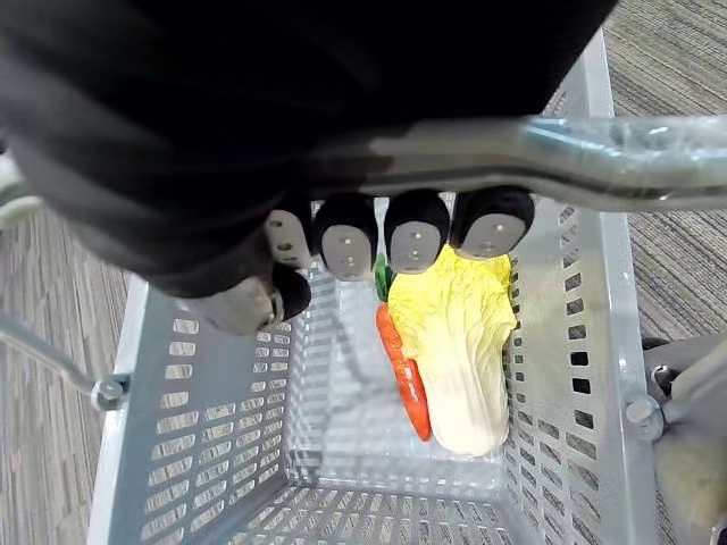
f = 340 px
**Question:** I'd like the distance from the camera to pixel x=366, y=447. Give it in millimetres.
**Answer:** 342

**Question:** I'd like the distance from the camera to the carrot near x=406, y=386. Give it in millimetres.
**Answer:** 310

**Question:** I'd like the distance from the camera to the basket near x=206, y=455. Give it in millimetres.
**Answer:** 242

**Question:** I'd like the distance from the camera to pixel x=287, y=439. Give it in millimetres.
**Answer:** 355

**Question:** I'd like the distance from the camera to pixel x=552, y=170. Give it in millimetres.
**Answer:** 68

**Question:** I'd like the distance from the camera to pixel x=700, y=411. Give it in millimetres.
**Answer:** 113

